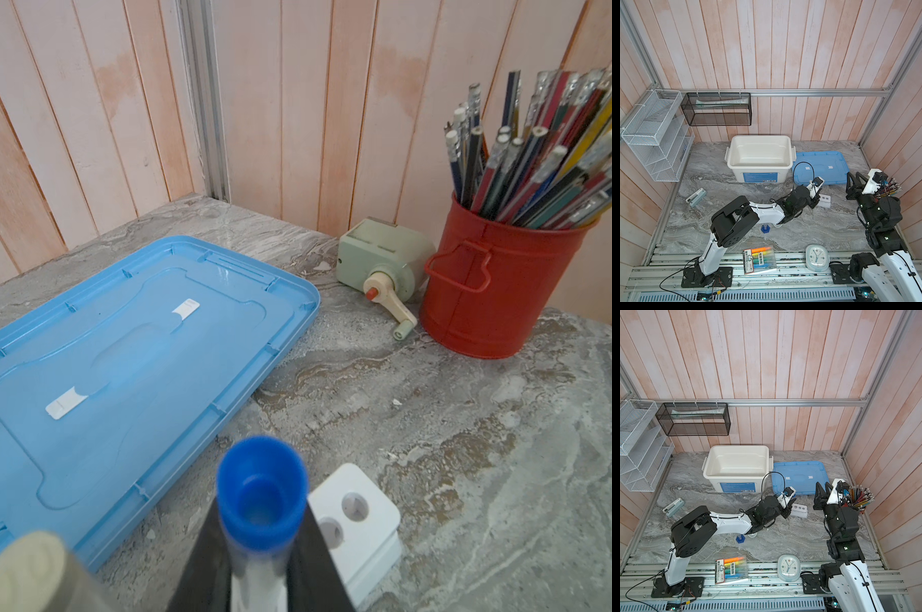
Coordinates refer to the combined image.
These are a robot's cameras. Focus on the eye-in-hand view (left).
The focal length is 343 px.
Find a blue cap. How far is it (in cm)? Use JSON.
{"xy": [261, 490], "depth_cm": 6.8}
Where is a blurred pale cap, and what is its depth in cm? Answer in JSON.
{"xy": [27, 573], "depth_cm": 6.2}
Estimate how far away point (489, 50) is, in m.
0.341
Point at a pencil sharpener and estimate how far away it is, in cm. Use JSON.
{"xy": [381, 259], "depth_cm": 33.8}
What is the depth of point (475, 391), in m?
0.279
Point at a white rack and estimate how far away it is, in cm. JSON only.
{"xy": [356, 522], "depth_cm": 16.9}
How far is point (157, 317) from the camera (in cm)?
36.3
